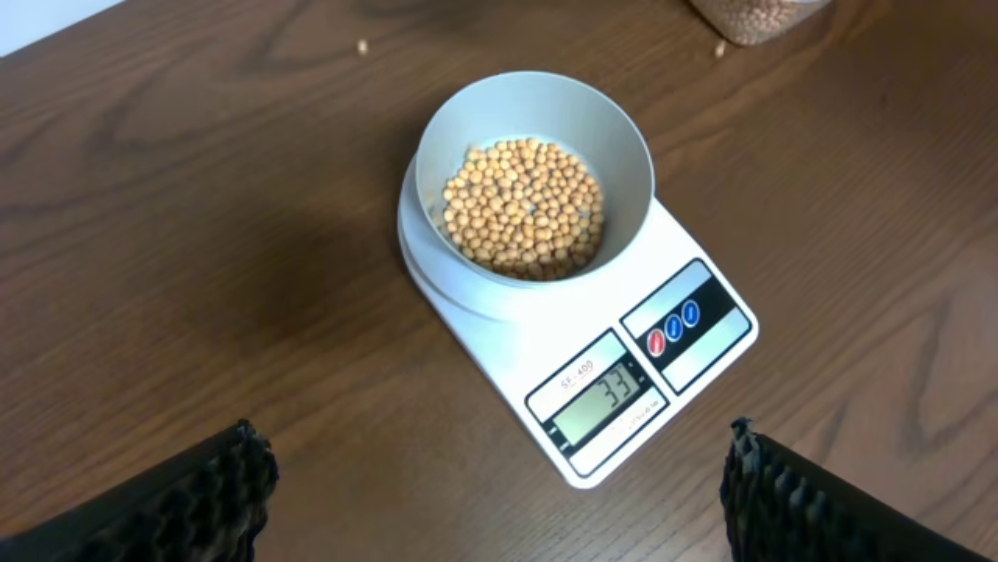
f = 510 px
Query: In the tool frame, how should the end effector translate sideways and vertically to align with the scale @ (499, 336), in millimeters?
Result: left by 1, down by 81
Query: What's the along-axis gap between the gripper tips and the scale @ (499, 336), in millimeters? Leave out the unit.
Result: 173
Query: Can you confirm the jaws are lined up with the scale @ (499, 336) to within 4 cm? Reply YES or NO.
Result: NO
